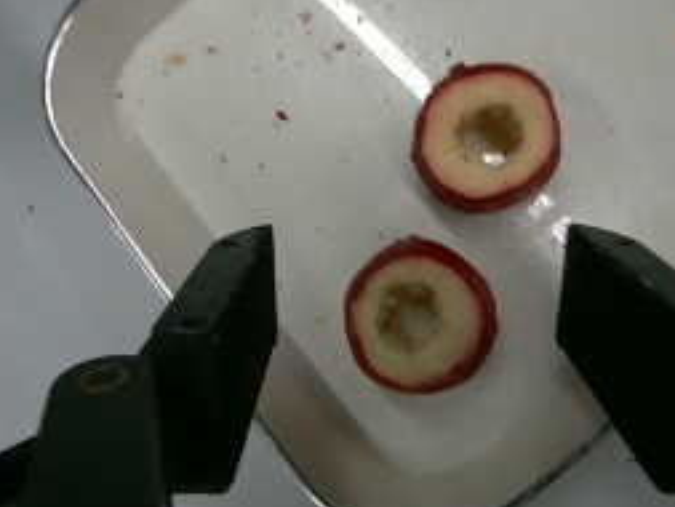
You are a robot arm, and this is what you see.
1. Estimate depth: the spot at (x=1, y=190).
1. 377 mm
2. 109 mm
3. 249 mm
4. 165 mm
4.
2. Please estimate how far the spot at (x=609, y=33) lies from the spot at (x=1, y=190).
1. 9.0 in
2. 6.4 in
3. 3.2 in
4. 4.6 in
2.
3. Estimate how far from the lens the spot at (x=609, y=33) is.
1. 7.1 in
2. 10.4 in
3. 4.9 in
3.
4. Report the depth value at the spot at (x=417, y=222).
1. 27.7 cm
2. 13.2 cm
2.
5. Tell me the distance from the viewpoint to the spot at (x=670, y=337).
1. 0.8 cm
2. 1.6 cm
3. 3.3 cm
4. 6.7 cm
4.
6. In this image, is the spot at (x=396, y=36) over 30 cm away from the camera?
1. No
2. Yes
1.
